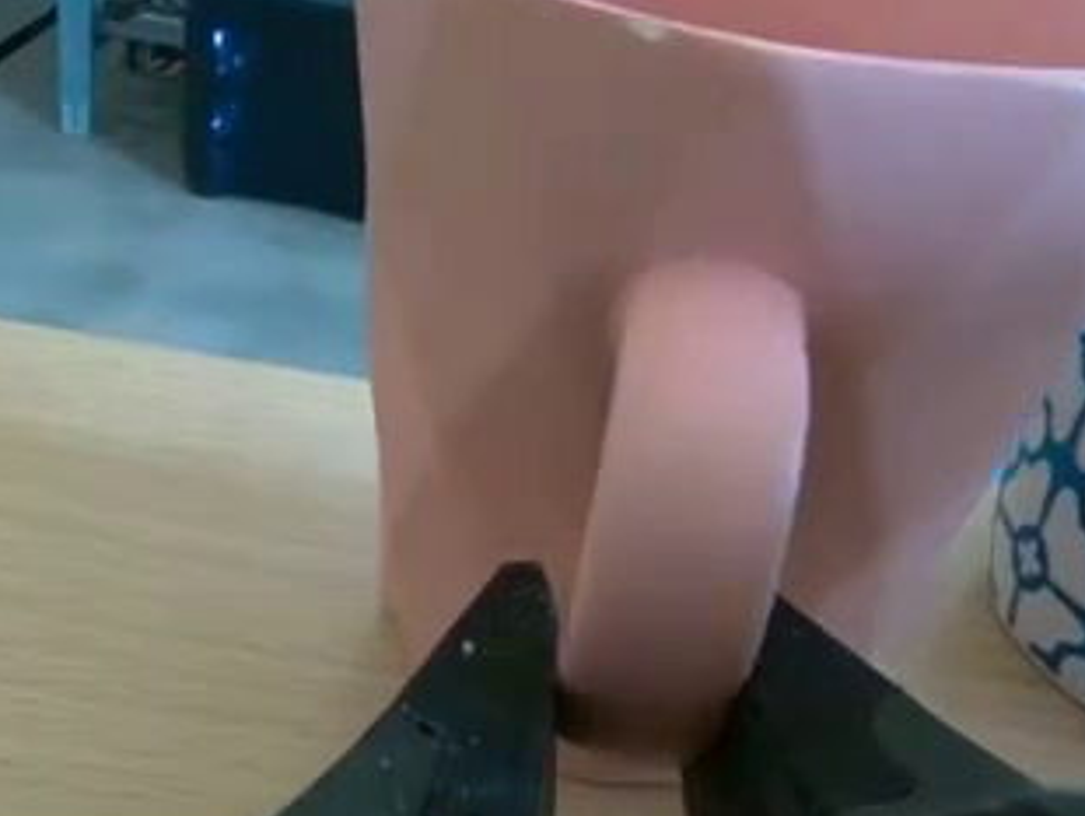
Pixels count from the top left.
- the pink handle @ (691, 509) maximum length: 4 cm
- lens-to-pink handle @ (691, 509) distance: 8 cm
